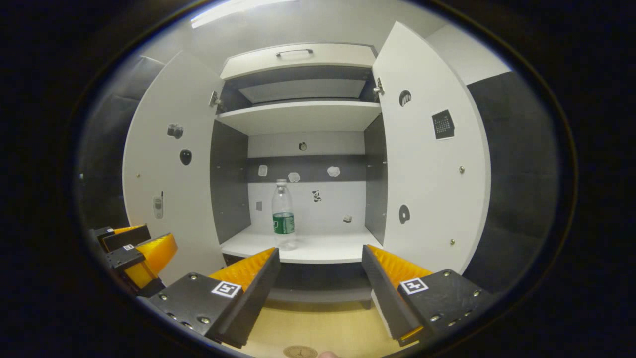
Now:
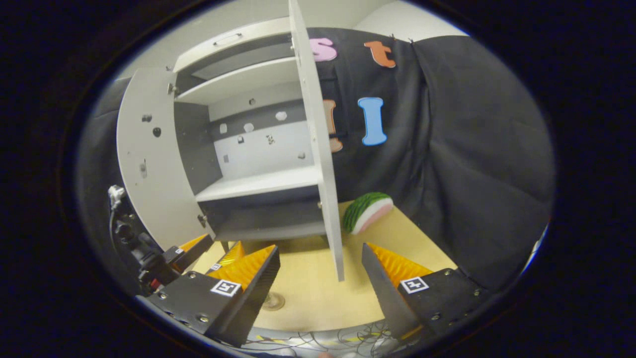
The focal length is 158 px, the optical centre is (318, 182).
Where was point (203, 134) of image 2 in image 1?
[237, 170]
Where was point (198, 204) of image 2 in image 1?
[224, 256]
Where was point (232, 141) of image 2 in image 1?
[270, 188]
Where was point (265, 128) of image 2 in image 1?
[312, 181]
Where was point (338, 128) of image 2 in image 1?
hidden
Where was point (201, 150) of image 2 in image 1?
[232, 189]
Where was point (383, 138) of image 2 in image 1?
hidden
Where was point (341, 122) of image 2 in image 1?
hidden
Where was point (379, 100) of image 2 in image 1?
hidden
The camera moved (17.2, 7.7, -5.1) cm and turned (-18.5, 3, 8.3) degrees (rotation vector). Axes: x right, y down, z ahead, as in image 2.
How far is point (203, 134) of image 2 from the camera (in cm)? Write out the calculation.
In image 1: (237, 170)
Lens distortion: too large to triangulate
Depth ≈ 54.2 cm
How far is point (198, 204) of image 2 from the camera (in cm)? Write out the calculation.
In image 1: (224, 256)
Lens distortion: too large to triangulate
Depth ≈ 46.4 cm
